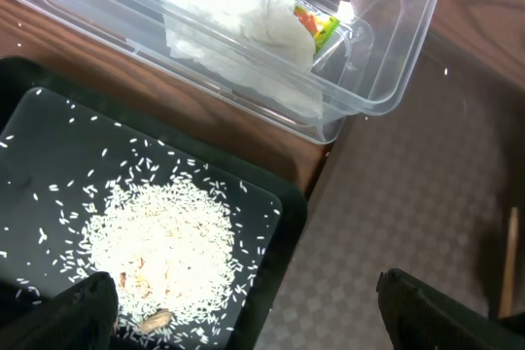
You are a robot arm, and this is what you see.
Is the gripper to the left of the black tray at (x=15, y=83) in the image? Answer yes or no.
No
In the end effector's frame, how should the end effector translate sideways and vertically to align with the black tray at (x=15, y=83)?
18.7 centimeters left and 2.8 centimeters up.
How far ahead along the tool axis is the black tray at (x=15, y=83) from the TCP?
19.0 centimeters forward.
